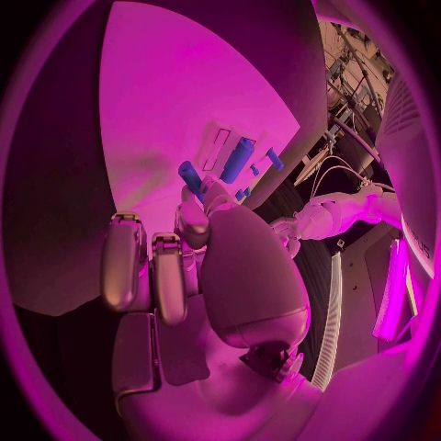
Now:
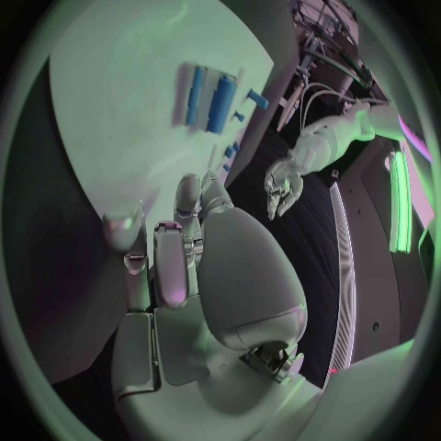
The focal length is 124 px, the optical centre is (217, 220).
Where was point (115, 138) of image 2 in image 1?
[145, 163]
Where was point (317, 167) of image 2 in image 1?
[316, 237]
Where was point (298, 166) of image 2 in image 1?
[298, 230]
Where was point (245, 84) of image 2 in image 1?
[266, 145]
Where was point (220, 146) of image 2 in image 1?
[230, 190]
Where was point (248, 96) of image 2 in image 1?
[267, 154]
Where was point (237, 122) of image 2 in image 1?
[251, 174]
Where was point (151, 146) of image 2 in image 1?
[171, 176]
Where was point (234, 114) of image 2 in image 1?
[250, 167]
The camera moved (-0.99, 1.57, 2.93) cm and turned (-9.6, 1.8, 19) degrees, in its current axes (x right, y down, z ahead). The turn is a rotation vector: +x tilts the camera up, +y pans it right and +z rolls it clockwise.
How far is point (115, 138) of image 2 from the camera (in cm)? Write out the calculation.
Same point in image 1: (145, 163)
Lens distortion: too large to triangulate
Depth ~ 7.0 cm
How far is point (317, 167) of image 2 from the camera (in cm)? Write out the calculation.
Same point in image 1: (316, 237)
Lens distortion: too large to triangulate
Depth ~ 28.1 cm
